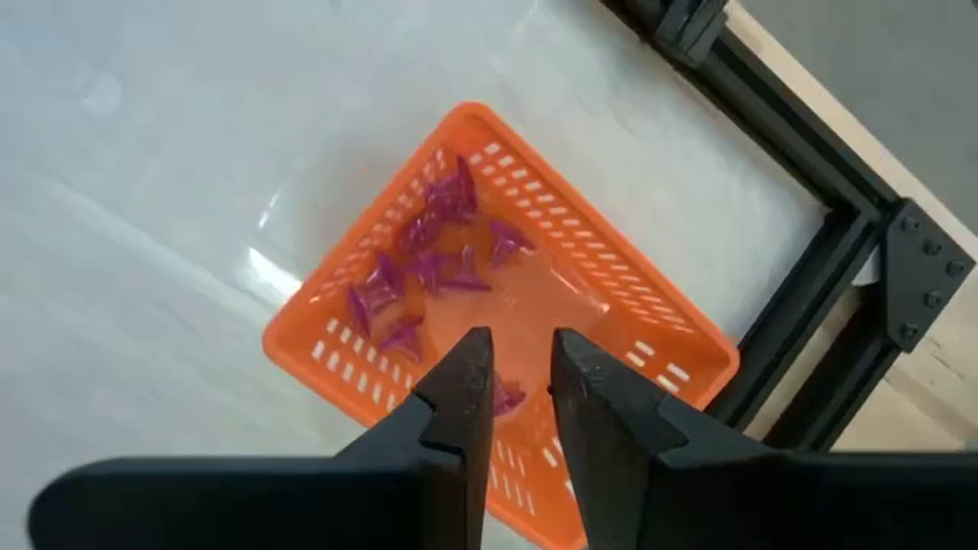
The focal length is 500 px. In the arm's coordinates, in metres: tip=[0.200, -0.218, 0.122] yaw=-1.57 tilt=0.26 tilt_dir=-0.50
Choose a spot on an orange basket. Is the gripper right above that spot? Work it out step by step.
Orange basket: at (489, 307)
Going straight down, the gripper lands at: (473, 278)
Error right in the image ≈ 0.008 m
Error up in the image ≈ -0.014 m
Image right, in the arm's axes = (cos(yaw), sin(yaw)) = (cos(-1.57), sin(-1.57)) = (0.001, -1.000)
Image up, in the arm's axes = (-sin(yaw), cos(yaw)) = (1.000, 0.001)
Move = error right × image right + error up × image up = 0.008 × (0.001, -1.000) + (-0.014) × (1.000, 0.001) = (-0.014, -0.008) m
Target = tip + move = (0.200, -0.218) + (-0.014, -0.008) = (0.186, -0.226) m
Distance to move = √((-0.014)² + (-0.008)²) = 0.016 m
Lined up (within 0.02 m)? 0.016 < 0.02, so yes
